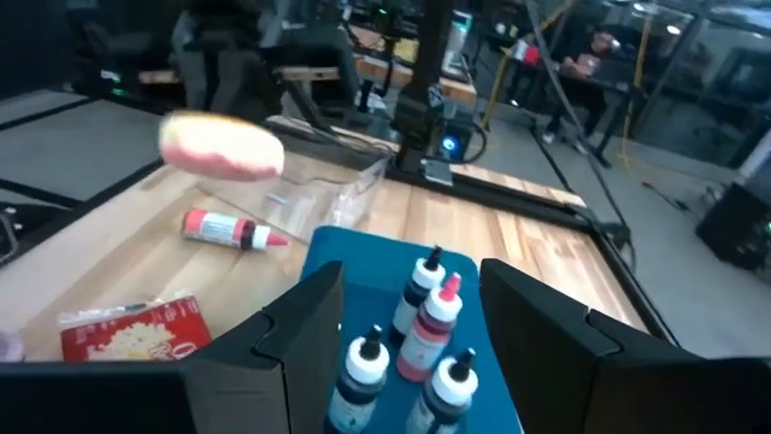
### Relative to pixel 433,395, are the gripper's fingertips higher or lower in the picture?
higher

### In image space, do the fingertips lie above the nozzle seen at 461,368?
yep

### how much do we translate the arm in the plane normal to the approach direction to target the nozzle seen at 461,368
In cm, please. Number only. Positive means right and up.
(+4.1, -13.2)

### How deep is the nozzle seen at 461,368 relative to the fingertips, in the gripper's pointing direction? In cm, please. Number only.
11.1

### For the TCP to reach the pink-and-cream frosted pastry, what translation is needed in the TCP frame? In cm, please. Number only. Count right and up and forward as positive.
(-10.7, +1.3, +13.0)

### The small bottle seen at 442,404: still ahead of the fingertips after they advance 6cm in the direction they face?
yep

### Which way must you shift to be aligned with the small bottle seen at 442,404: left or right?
right

